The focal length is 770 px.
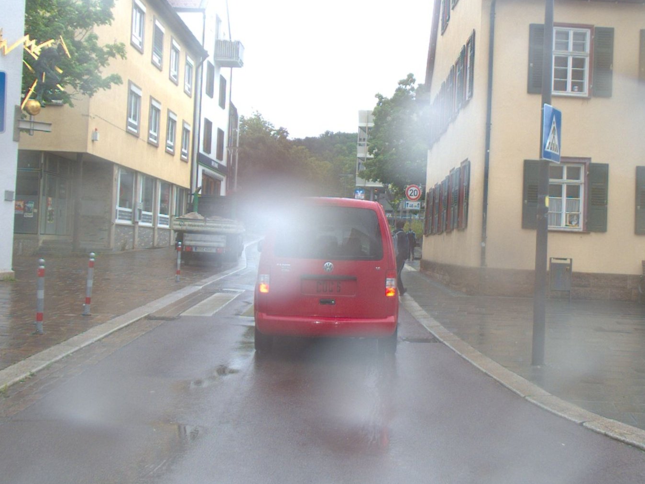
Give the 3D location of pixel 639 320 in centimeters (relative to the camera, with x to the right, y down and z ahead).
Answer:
(733, 174, 1752)

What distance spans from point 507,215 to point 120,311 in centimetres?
952

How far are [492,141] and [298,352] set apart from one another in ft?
34.8

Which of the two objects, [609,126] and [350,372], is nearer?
[350,372]

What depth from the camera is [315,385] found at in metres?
7.63

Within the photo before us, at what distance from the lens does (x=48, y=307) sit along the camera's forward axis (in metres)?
9.97

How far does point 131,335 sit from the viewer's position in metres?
10.4

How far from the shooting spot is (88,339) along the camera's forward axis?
31.7 ft

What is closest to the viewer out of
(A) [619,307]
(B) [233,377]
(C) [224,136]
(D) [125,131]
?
(B) [233,377]

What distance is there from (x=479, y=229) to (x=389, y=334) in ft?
32.3

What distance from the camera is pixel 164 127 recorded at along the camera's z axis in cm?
3601

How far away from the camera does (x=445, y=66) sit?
25.5m

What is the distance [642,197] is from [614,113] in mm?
2002

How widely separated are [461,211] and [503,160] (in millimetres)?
2556

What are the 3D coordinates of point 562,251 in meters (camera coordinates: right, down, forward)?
(5.61, 0.21, 17.79)

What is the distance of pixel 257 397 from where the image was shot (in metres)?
8.38

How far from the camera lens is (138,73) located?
3158cm

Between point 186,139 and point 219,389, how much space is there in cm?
3371

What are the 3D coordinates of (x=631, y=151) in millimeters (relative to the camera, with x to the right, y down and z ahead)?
(7292, -2036, 17809)

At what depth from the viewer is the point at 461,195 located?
66.0ft

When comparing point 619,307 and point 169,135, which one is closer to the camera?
point 619,307

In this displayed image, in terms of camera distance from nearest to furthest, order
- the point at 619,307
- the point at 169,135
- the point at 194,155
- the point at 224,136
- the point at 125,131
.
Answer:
the point at 619,307 < the point at 125,131 < the point at 169,135 < the point at 194,155 < the point at 224,136
